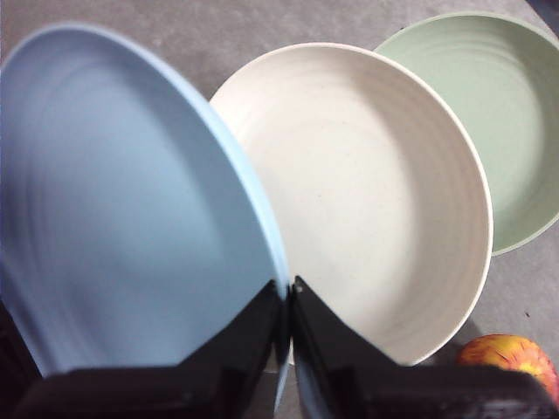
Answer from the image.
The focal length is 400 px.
Is the distance from the camera to pixel (x=511, y=66) greater than the distance to pixel (x=210, y=30)? Reply YES or NO. -> NO.
depth from camera for pixel (x=74, y=115)
A rough figure will do. Answer in a sentence. -> It's 161 millimetres away.
what depth is pixel (x=124, y=13) at
A rough figure will do. Tell me briefly. -> Estimated at 389 millimetres.
Does the camera see pixel (x=156, y=175) at a greater distance than pixel (x=483, y=16)? Reply YES or NO. -> NO.
Taking depth into account, what's the distance between pixel (x=156, y=175) and pixel (x=511, y=66)? A rough figure will do. Tell me briefly. -> Around 293 millimetres.
